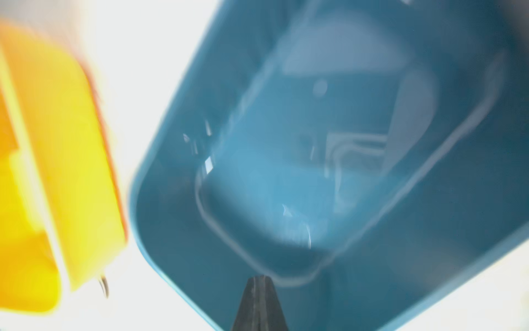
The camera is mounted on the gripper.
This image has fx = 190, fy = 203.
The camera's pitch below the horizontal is 75°.
